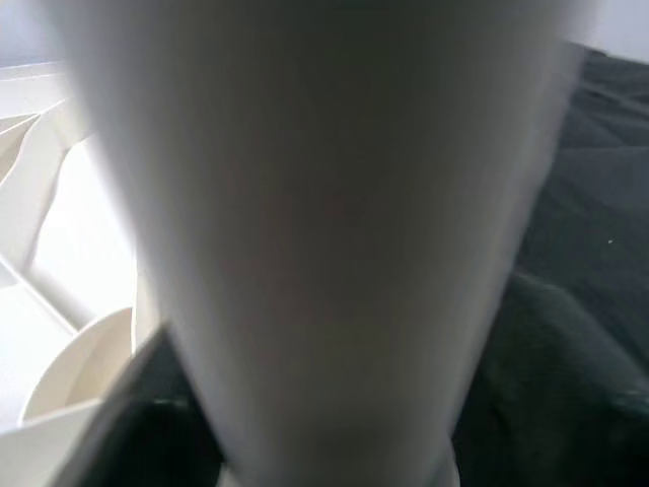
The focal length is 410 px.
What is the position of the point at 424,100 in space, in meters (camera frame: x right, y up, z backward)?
(0.010, 0.014, -0.042)

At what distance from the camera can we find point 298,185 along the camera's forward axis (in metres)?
0.047

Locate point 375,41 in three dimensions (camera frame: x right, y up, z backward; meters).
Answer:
(0.005, 0.018, -0.039)

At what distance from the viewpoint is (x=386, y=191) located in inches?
1.83

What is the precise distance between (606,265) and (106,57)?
7.79 inches

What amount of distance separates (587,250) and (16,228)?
11.56 inches

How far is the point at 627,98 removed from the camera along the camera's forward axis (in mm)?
323

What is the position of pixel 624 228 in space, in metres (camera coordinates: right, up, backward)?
(0.143, 0.004, -0.197)

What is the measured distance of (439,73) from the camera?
42 mm

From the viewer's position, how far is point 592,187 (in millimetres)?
228

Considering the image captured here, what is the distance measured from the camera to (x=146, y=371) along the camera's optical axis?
6.0 cm

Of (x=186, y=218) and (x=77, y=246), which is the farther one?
(x=77, y=246)

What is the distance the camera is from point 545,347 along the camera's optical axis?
0.060 m

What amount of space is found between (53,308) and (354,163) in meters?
0.176

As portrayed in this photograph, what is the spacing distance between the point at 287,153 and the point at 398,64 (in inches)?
0.57

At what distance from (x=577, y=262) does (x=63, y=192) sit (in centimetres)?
28.8

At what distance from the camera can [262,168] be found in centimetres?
4.6

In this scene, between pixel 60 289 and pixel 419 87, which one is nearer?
pixel 419 87

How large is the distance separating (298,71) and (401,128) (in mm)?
12

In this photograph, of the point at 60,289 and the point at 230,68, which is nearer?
the point at 230,68

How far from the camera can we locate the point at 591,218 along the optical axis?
205 millimetres
